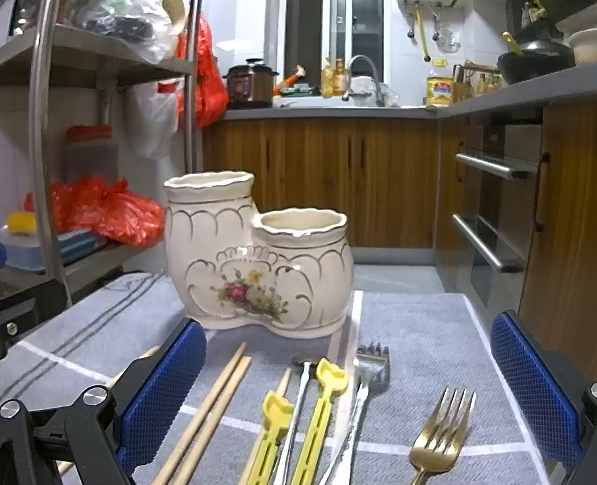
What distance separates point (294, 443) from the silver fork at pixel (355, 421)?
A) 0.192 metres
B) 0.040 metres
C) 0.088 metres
B
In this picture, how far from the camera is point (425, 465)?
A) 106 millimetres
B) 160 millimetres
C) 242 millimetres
B
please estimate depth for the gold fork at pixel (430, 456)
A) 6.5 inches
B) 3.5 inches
A
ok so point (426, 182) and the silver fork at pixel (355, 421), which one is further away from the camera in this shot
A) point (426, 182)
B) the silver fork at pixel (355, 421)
A
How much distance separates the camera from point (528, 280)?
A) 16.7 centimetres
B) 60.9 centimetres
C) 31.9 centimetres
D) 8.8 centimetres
B
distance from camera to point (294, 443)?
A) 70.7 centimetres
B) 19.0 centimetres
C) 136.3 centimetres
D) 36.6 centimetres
B
